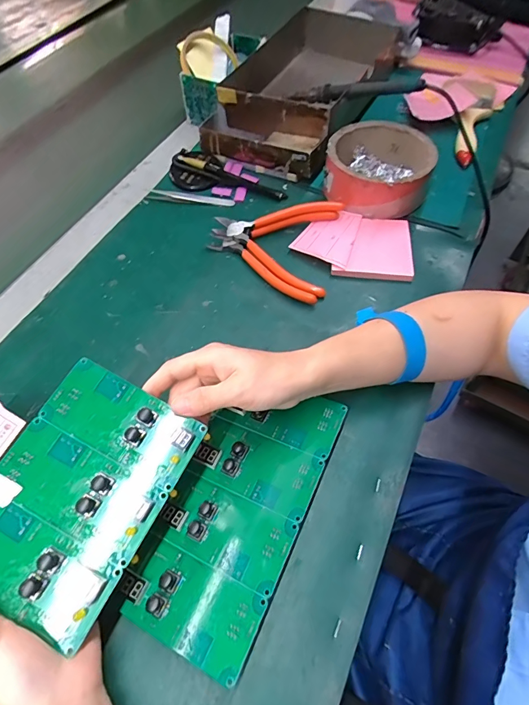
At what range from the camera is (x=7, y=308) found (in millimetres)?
407

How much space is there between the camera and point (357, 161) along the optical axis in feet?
1.655

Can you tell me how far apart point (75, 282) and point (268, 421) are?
263 millimetres

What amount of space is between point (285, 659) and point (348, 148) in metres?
0.525

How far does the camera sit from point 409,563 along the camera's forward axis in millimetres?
395

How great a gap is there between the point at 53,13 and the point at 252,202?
74.0cm

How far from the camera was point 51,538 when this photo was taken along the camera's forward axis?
243 millimetres

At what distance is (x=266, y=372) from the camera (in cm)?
27.0

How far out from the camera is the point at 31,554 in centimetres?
23.9

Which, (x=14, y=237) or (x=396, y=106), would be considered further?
(x=396, y=106)

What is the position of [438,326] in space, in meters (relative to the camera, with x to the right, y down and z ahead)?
(0.140, -0.021, 0.317)

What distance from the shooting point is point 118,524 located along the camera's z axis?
250 mm

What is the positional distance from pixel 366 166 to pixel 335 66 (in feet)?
0.904

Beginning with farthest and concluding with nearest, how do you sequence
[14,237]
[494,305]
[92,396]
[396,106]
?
[396,106] > [14,237] > [494,305] > [92,396]

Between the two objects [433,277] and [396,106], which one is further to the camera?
[396,106]

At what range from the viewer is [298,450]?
30.9cm

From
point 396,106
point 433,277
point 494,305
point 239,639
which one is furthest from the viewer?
point 396,106

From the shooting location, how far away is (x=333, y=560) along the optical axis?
0.284m

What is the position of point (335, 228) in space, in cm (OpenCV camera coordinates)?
(8.1, -14.1, 44.7)

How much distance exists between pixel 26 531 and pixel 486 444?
1.099 m

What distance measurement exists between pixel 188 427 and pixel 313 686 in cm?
18.0

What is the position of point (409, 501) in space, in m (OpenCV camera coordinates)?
(0.174, 0.178, 0.470)

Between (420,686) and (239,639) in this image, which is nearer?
(239,639)
